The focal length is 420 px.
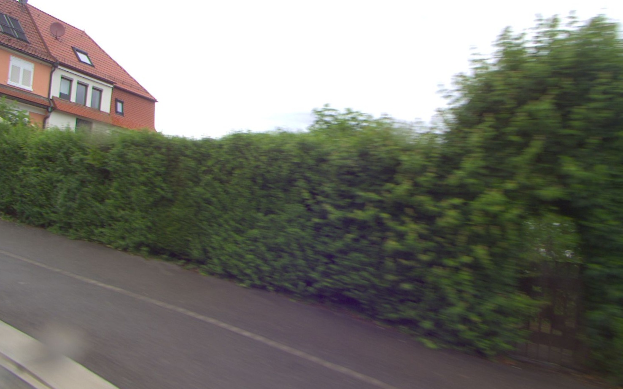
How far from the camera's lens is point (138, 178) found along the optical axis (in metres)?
7.76

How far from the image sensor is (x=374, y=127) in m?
7.12

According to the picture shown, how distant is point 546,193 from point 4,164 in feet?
37.7

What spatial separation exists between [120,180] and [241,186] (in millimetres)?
2970

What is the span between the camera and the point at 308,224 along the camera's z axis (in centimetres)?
608

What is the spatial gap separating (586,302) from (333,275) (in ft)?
10.4

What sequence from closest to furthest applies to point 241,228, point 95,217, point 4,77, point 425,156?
1. point 425,156
2. point 241,228
3. point 95,217
4. point 4,77

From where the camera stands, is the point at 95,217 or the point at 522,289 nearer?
the point at 522,289

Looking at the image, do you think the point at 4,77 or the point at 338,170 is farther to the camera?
the point at 4,77

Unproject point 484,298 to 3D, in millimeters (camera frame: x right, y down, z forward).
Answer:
(2091, 1213, 5057)

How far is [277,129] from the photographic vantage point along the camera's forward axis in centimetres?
685

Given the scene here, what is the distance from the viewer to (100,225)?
8509mm

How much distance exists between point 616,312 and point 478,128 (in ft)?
8.13

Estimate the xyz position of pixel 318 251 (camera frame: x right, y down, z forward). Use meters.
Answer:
(0.09, 0.81, 6.03)

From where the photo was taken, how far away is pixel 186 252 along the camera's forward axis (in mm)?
7365

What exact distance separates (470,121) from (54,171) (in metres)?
8.61

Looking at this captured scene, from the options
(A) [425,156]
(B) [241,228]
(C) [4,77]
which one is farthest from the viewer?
(C) [4,77]

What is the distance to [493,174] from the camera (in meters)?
5.10

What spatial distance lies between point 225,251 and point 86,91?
2918 centimetres

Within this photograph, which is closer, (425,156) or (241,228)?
(425,156)

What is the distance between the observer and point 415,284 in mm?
5498

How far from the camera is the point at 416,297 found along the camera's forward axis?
5461mm

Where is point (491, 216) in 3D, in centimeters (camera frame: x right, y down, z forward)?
(215, 26, 506)
